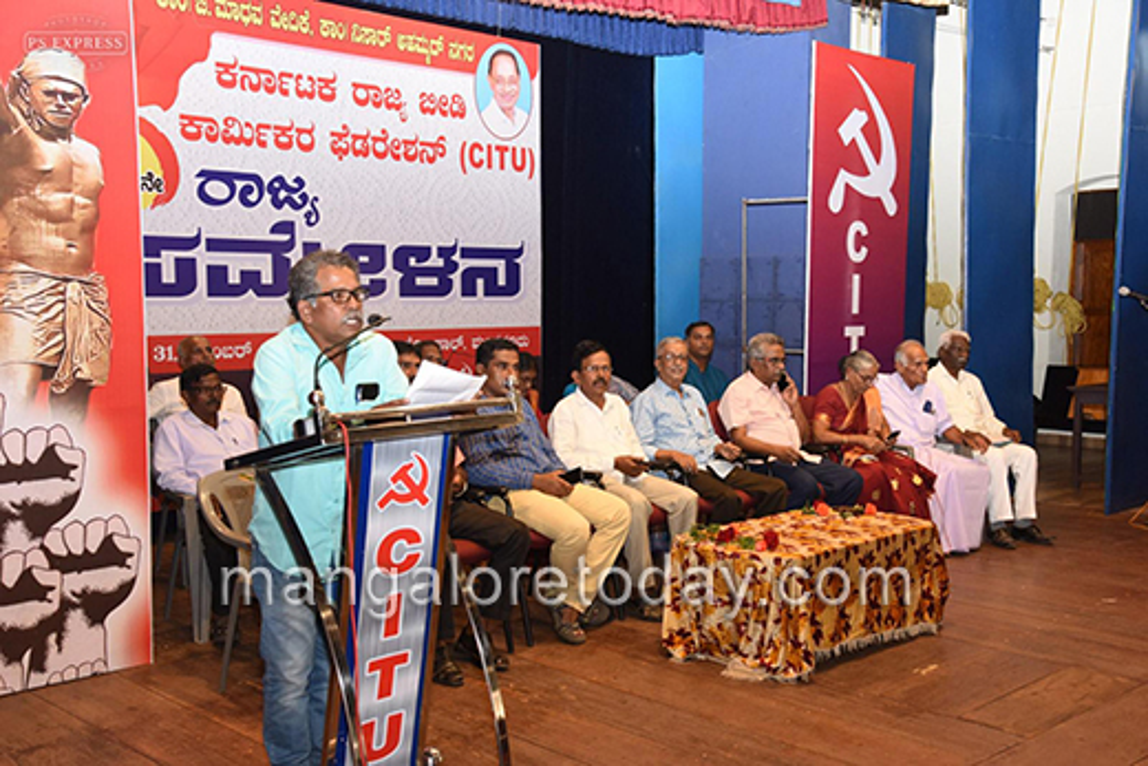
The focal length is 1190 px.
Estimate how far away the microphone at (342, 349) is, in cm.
230.7
